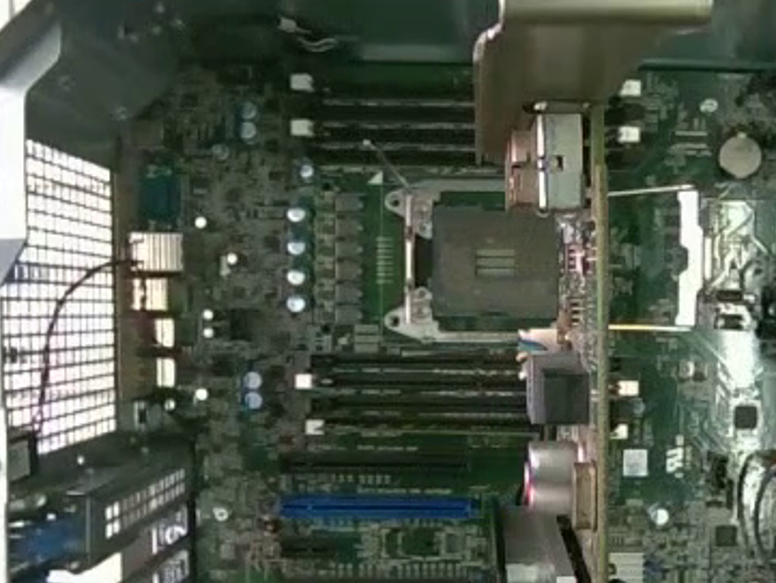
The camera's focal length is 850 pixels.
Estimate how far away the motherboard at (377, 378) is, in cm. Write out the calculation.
True size ≈ 28.8 cm
Opposite edges: (159, 390), (771, 357)
Apparent size = √((771 − 159)² + (390 − 357)²) = 613 px
Depth = focal length × true size ÷ apparent size = 850 × 28.8 ÷ 613 = 39.9 cm
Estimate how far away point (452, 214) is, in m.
0.393
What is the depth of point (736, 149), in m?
0.391
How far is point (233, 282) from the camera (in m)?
0.397
